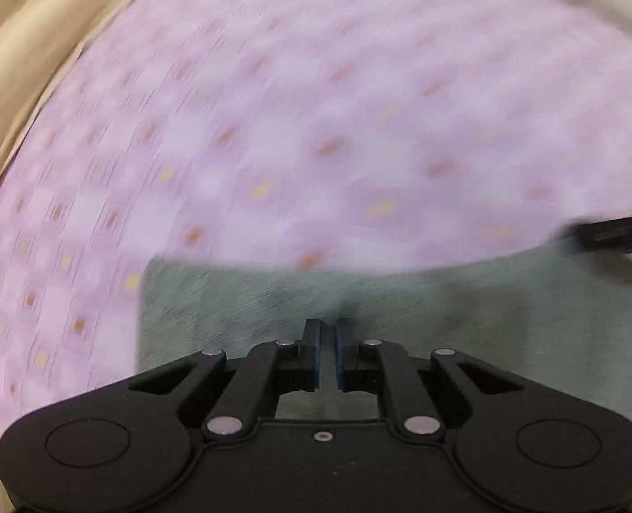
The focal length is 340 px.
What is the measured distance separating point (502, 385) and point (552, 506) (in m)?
0.05

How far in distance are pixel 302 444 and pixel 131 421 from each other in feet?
0.12

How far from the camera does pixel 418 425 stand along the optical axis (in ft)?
0.20

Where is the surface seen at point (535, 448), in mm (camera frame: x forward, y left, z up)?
(49, -43, -37)

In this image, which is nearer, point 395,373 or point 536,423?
point 536,423

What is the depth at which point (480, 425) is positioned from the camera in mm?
59

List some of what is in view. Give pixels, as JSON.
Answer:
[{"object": "grey speckled pants", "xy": [479, 320]}]

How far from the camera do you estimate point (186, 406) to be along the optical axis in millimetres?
72

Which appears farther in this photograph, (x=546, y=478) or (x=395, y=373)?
(x=395, y=373)

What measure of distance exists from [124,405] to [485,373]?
9.5cm

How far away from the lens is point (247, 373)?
0.09 m

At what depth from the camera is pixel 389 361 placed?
9.5 cm

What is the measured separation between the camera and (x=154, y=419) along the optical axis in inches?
2.43

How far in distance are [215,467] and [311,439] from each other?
19mm

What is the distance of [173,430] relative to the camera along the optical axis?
0.06 metres

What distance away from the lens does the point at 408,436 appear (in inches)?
2.29

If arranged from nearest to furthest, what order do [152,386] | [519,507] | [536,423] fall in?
[519,507] < [536,423] < [152,386]

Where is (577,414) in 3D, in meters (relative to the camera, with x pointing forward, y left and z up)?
(0.055, -0.060, -0.036)
